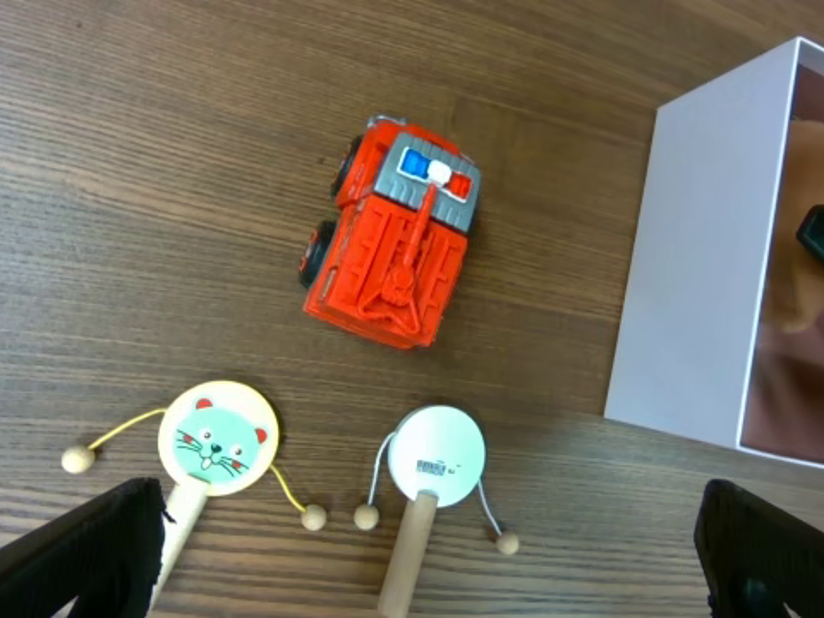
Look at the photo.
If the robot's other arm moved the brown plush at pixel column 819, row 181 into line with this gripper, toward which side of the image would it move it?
left
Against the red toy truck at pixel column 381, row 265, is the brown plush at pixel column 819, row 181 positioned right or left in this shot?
right
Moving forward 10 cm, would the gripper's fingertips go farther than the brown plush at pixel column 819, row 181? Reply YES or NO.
NO
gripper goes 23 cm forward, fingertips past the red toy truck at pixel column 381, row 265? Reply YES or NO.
YES
